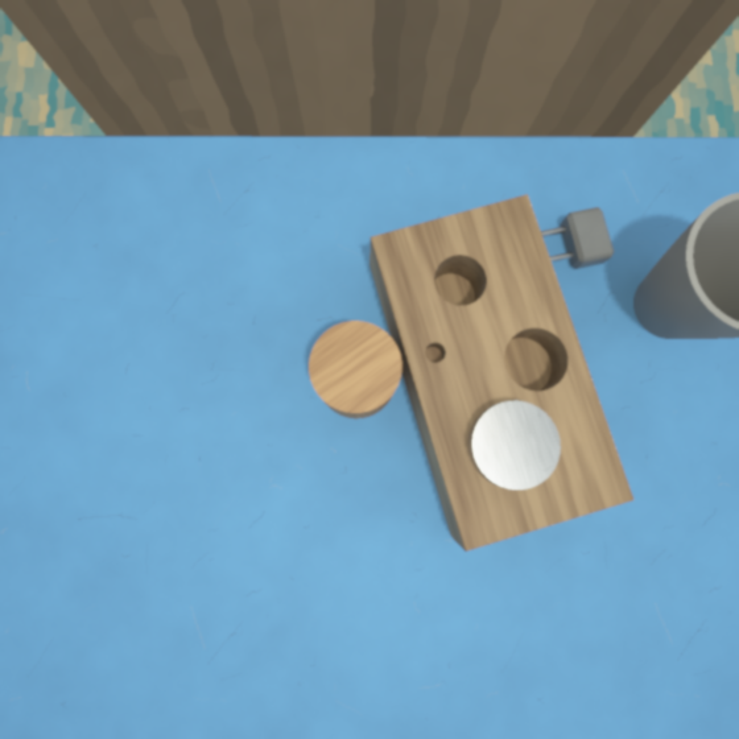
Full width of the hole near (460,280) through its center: 3 cm
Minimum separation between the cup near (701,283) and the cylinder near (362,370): 16 cm
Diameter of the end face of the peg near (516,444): 5 cm
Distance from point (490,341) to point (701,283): 17 cm
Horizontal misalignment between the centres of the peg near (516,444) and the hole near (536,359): 5 cm
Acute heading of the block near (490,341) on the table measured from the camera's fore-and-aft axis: 20 degrees
